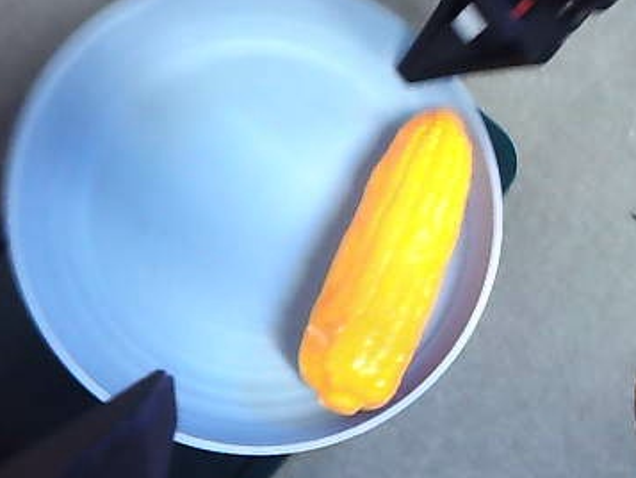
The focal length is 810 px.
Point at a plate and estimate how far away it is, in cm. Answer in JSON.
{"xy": [203, 134], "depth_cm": 38.8}
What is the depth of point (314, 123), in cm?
40.3
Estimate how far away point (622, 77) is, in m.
0.466
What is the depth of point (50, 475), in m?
0.090
